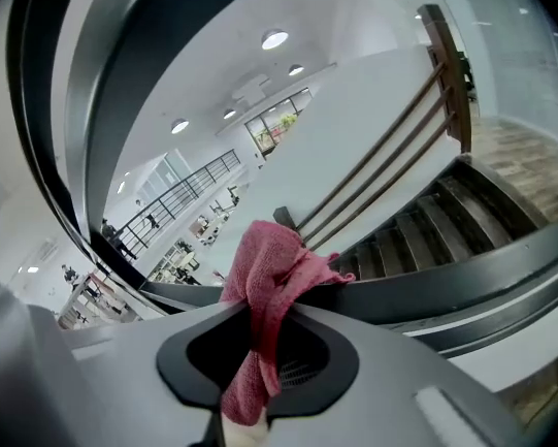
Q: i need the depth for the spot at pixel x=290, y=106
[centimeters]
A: 544.8
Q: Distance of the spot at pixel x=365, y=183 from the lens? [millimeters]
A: 1306
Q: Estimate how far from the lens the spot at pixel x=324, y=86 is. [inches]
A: 37.3
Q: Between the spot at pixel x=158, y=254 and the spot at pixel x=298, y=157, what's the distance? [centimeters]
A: 415.2
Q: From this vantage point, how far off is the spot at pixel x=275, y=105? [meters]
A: 5.513
